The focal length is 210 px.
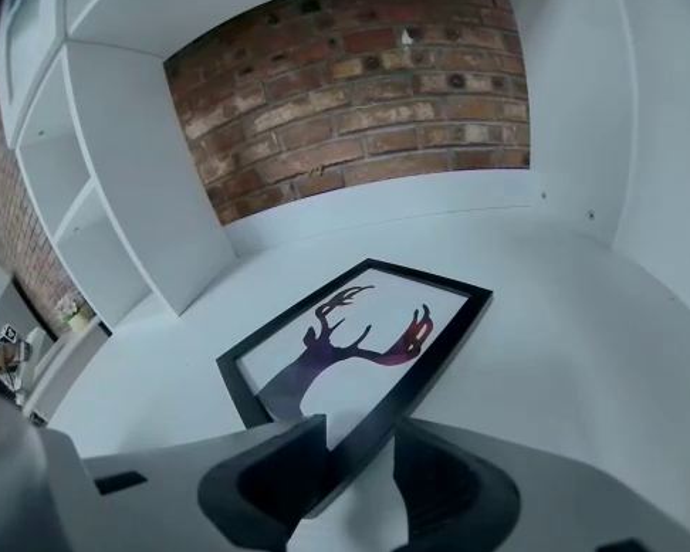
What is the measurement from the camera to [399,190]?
407 mm

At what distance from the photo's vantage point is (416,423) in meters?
0.08

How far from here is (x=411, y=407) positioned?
111 mm

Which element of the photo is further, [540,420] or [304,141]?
[304,141]

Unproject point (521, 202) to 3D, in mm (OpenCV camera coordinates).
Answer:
(370, -173, 373)

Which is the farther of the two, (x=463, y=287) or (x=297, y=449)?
(x=463, y=287)

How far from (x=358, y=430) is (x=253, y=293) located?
0.824 feet

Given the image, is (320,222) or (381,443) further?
(320,222)

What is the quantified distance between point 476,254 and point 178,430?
367 millimetres

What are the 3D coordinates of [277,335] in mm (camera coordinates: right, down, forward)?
(-60, 51, 179)

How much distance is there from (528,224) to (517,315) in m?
0.25

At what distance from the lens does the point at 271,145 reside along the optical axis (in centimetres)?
46.0

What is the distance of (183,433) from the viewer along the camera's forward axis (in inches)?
4.98

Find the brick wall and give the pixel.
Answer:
[355, 90]

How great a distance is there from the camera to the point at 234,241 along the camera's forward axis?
0.49 meters

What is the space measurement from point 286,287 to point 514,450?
0.28 m

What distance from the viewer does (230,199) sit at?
52.2 cm

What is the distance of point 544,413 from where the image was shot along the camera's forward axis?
0.08 meters
